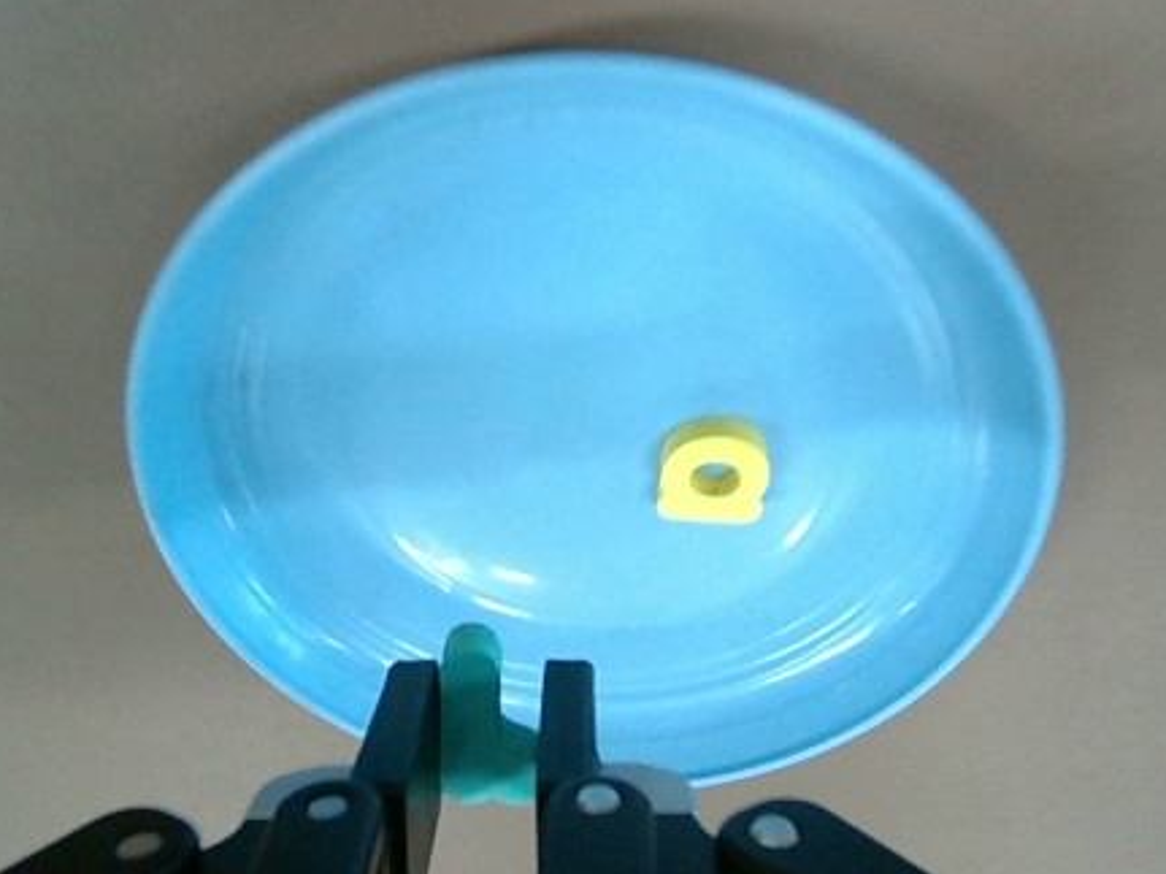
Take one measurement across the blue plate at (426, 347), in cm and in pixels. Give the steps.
Physical size ~ 18.8 cm
Opposite edges: (140, 342), (1056, 473)
Apparent size = sqrt((1056 - 140)**2 + (473 - 342)**2) = 925 px
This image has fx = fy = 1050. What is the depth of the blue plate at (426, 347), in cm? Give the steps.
Depth = focal length * physical size / apparent size = 1050 * 18.8 / 925 = 21.3 cm
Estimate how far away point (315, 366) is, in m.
0.232
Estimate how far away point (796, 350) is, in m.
0.226
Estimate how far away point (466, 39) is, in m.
0.198
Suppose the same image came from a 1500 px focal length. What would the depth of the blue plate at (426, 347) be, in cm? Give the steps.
Depth = focal length * physical size / apparent size = 1500 * 18.8 / 925 = 30.5 cm
